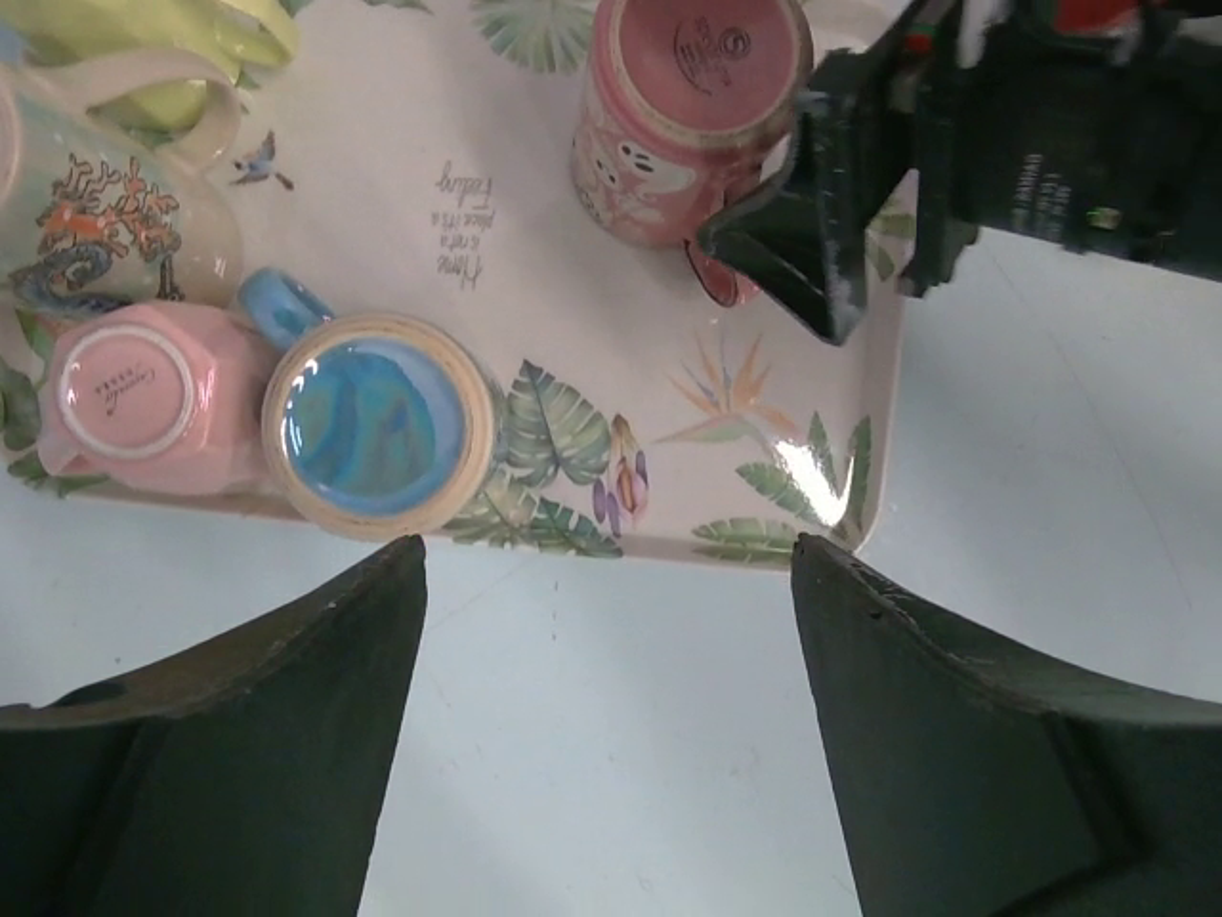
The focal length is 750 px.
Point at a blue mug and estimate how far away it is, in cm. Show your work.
Position in the image: (379, 409)
Endpoints: (267, 388), (491, 466)
Size in the image = √((491 - 267)² + (466 - 388)²) = 237 px
True size ≈ 8.3 cm
Distance = focal length · true size / size in the image = 750 · 8.3 / 237 = 26.3 cm
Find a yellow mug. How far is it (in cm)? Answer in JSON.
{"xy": [235, 33], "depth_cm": 33.2}
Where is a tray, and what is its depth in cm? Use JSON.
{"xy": [701, 430], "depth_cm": 39.5}
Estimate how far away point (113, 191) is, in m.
0.275
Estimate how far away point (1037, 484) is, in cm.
41.9
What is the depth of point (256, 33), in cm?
33.1
